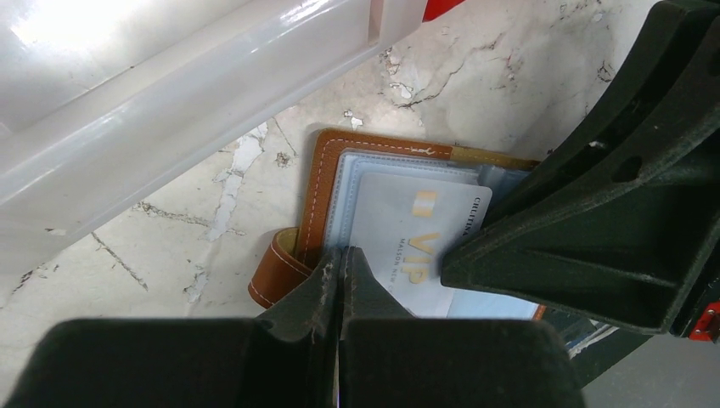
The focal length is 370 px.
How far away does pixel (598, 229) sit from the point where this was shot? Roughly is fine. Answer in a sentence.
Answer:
Measured from the camera, pixel (598, 229) is 127 millimeters away.
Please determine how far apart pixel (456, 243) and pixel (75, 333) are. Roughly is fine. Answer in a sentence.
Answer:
The direct distance between pixel (456, 243) and pixel (75, 333) works out to 143 millimeters.
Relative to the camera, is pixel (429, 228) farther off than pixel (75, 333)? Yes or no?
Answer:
Yes.
